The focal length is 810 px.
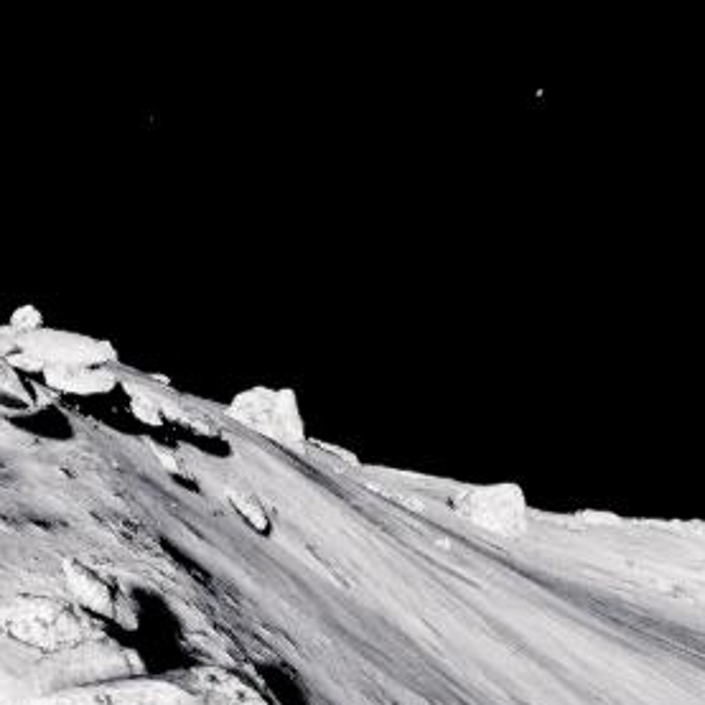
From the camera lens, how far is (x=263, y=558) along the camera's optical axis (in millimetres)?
9820

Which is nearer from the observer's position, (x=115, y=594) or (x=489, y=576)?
(x=115, y=594)

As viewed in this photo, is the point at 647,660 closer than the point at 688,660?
Yes

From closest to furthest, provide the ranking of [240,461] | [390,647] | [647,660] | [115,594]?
1. [115,594]
2. [390,647]
3. [240,461]
4. [647,660]

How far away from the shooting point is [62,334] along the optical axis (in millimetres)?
11904

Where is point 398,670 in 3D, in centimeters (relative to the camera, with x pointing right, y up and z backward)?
(36, -331, -907)

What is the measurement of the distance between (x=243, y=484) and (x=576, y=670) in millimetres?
7932

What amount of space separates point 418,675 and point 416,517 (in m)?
13.5

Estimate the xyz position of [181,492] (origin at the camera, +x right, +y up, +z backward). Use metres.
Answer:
(-2.28, -1.83, -10.52)

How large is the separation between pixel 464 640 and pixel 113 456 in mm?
6649

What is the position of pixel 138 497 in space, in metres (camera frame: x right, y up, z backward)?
(-2.21, -1.48, -8.12)

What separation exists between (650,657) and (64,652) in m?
20.1

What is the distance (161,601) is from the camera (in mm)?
6422

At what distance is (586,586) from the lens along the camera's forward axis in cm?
3650

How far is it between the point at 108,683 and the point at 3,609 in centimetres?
71

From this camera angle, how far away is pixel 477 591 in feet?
59.7

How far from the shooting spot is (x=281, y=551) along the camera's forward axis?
11714 millimetres

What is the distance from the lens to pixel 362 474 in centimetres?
4003

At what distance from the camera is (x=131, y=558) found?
6826mm

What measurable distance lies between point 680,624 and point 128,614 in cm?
3491

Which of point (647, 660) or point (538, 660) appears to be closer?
point (538, 660)

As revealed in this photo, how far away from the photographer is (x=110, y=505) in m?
7.57

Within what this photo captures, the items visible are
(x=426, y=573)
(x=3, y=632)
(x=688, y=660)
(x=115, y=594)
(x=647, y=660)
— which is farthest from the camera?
(x=688, y=660)
